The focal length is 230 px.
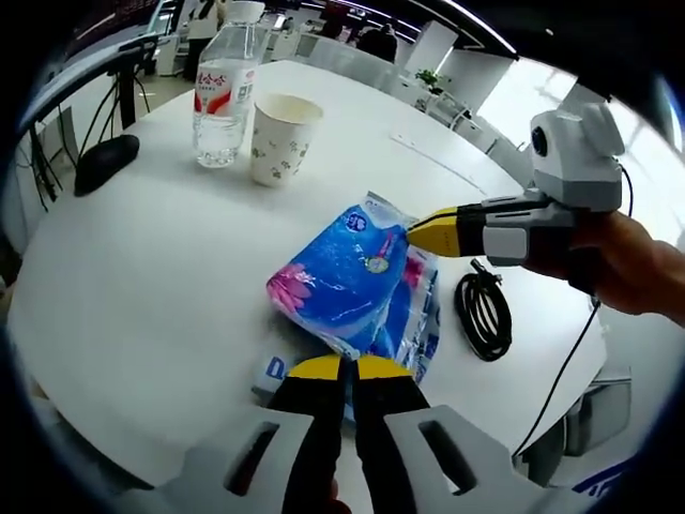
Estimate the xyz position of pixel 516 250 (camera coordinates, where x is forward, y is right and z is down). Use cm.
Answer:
(11.5, 10.6, -0.3)

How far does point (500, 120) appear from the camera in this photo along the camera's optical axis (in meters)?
2.705

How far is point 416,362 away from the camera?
0.509 feet

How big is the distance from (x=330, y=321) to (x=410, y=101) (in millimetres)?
3344

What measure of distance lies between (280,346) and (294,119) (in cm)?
20.6

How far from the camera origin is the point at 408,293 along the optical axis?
0.170 meters

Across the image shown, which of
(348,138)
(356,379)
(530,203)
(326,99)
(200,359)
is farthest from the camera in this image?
(326,99)

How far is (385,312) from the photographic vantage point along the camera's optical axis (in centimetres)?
13.9

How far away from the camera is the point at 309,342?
13.0 cm

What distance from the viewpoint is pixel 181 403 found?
8.5 cm

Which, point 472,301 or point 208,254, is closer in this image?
point 208,254

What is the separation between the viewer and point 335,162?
0.284 m

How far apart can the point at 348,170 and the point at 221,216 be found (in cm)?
17.4

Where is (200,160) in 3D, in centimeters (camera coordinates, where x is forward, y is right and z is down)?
(18.4, -15.5, -9.9)

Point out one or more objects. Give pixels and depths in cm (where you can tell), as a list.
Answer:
- white table [139, 290]
- coiled black cable [485, 313]
- black mouse [106, 163]
- tissue pack [358, 284]: 14.2 cm
- paper cup [284, 139]: 16.3 cm
- water bottle [223, 94]

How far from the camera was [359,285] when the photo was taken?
5.58 inches

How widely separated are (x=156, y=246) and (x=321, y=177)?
7.48 inches

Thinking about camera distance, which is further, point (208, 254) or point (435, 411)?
point (208, 254)
